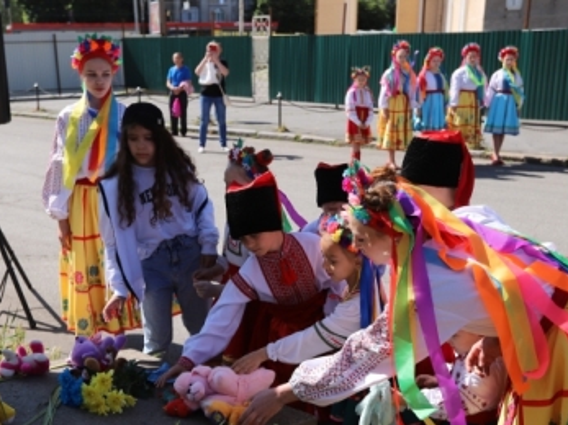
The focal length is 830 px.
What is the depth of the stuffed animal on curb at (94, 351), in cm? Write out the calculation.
Endpoints: (72, 347), (122, 347)
Real size ≈ 23.1 cm
Apparent size = 122 − 72 = 50 px
Distance = focal length × real size ÷ apparent size = 830 × 23.1 ÷ 50 = 383.5 cm
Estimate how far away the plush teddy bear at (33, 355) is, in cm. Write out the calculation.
Endpoints: (33, 340), (33, 376)
Real size ≈ 17.4 cm
Apparent size = 376 − 340 = 36 px
Distance = focal length × real size ÷ apparent size = 830 × 17.4 ÷ 36 = 401.2 cm
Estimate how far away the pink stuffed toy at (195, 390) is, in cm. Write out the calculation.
Endpoints: (196, 366), (195, 409)
Real size ≈ 18.1 cm
Apparent size = √((196 − 195)² + (409 − 366)²) = 43 px
Distance = focal length × real size ÷ apparent size = 830 × 18.1 ÷ 43 = 349.4 cm
